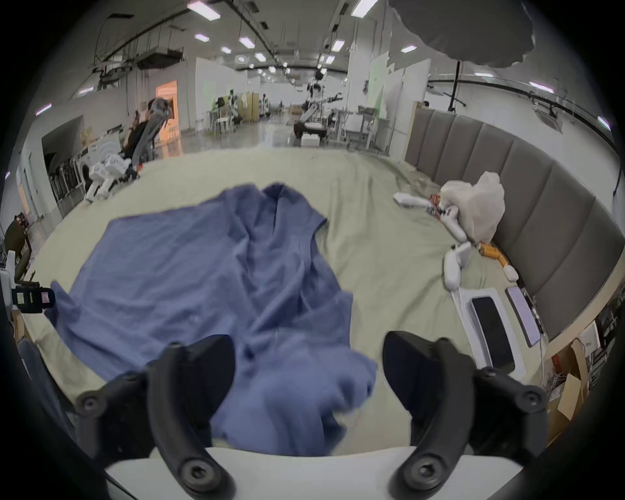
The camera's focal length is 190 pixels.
(1) Estimate depth: the spot at (318,118). [cm] Round it. Answer in a sentence.
Solution: The depth is 370 centimetres.
(2) Hey, which is nearer the camera, the spot at (209,114) or the spot at (412,234)? Answer in a sentence.
Solution: It looks like the spot at (412,234) is nearer.
(3) In terms of distance from the camera, by what margin does the spot at (328,194) exceed the spot at (299,203) (cm)? Round it. Tell me briefly.
Solution: Something like 9 centimetres.
(4) camera to the spot at (348,154) distance pls
[cm] Round it. Tell me briefly.
Solution: Maybe 84 centimetres.
(5) Is the gap between the camera and the spot at (214,225) smaller than 14 centimetres? Return a boolean.
Solution: False
